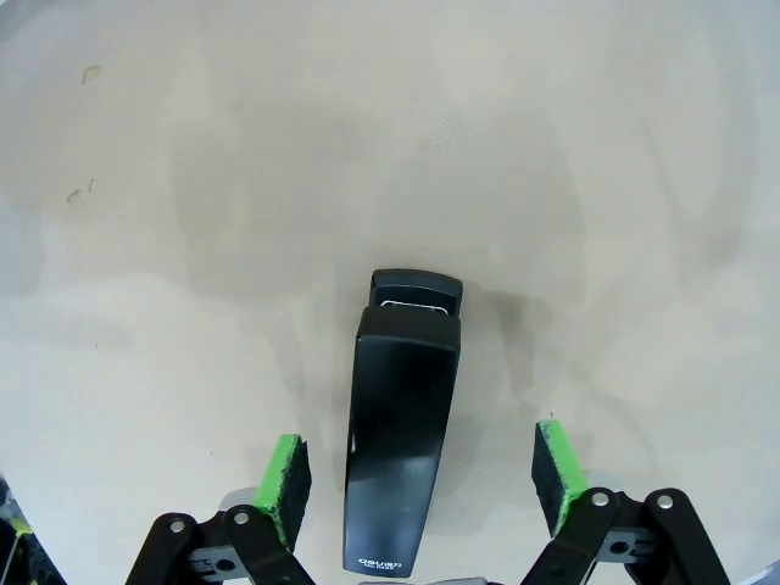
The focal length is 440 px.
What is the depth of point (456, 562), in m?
0.20
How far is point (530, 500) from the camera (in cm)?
18.6
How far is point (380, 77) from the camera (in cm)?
14.9
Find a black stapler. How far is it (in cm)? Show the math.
Position in the image: (407, 341)
Edges: (350, 418), (445, 428)
Apparent size = sqrt((445 - 350)^2 + (428 - 418)^2) = 96 px
Physical size: about 2.7 cm
Distance from the camera = focal length * physical size / apparent size = 440 * 2.7 / 96 = 12.4 cm
